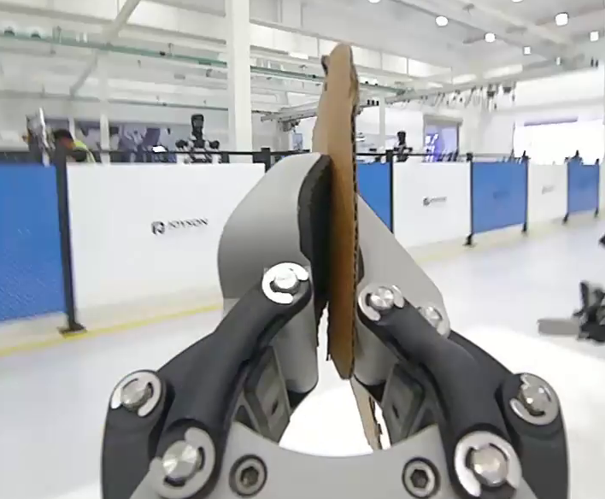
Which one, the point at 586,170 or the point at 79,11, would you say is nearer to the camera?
the point at 79,11

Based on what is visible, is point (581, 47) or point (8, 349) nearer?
point (8, 349)

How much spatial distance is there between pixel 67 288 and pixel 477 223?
4.200 metres

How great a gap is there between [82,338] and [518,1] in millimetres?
8043

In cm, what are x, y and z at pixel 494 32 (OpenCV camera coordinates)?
(311.4, -349.3, 599.9)

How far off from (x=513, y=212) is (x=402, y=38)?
12.057 feet

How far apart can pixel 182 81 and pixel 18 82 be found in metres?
2.034

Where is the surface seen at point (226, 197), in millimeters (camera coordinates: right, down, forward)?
(-544, -373, 2977)

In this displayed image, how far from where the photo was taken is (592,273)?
3.540 meters

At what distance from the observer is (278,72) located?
240.95 inches

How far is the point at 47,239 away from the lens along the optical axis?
7.714ft

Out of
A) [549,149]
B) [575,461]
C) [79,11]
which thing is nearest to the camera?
[575,461]

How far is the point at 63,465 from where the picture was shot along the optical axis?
1.429 metres

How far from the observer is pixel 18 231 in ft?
7.448

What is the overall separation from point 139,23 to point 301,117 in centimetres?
262.0

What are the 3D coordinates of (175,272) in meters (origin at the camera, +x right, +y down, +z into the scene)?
(-0.842, 0.146, 2.822)

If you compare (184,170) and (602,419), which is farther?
(184,170)

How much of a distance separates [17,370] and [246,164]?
1.819 meters

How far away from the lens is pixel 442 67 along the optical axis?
22.236 ft

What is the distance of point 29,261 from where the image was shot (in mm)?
2321

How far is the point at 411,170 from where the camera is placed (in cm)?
411.7

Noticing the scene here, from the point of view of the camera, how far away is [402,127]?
660.5 centimetres

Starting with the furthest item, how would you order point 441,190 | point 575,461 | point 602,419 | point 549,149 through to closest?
point 549,149, point 441,190, point 602,419, point 575,461
